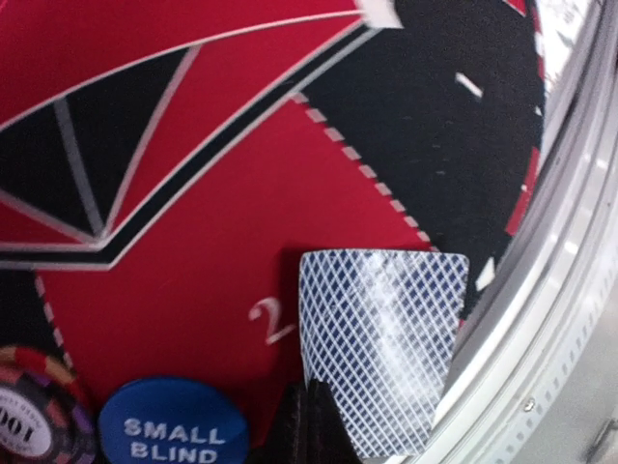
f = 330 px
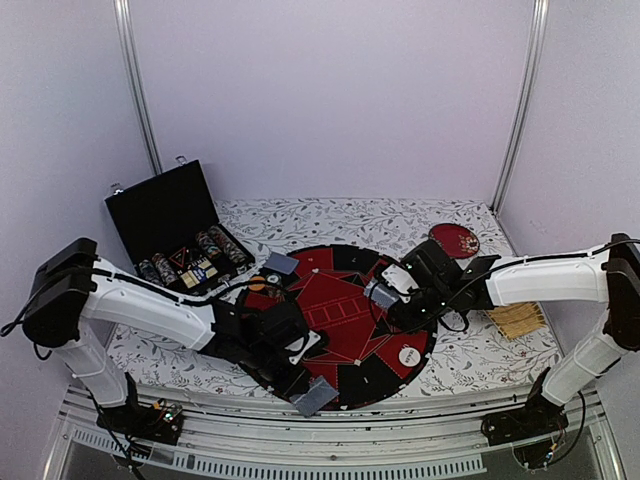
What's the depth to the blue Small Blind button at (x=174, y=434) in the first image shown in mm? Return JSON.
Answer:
{"result_mm": 80}
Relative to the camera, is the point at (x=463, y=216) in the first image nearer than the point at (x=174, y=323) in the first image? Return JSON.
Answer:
{"result": false}
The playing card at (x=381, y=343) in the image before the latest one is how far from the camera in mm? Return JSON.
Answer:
{"result_mm": 95}
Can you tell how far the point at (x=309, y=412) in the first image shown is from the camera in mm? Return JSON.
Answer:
{"result_mm": 77}
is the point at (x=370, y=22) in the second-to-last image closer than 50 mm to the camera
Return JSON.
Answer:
{"result": false}
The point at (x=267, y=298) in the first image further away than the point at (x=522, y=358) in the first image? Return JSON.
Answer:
{"result": false}
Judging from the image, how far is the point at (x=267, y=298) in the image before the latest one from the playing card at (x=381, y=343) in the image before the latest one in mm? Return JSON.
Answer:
{"result_mm": 38}
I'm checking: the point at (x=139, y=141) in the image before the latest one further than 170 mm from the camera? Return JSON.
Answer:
{"result": false}
